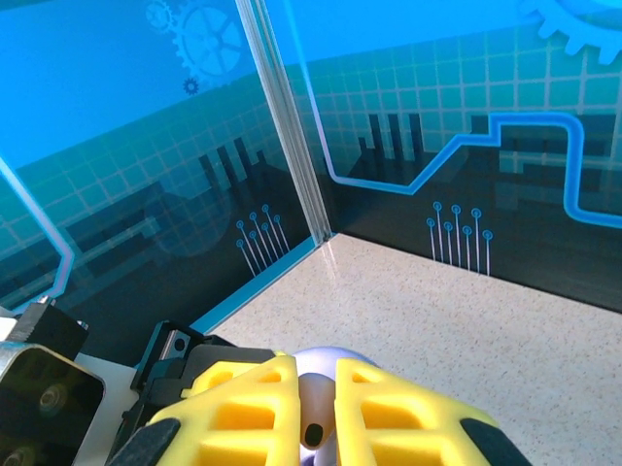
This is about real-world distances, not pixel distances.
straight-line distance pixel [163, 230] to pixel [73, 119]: 24 cm
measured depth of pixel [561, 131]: 49 cm
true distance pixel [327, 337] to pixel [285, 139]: 45 cm
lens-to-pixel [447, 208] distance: 68 cm
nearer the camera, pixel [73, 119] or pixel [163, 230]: pixel [73, 119]
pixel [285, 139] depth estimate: 86 cm
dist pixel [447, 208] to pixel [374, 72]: 27 cm
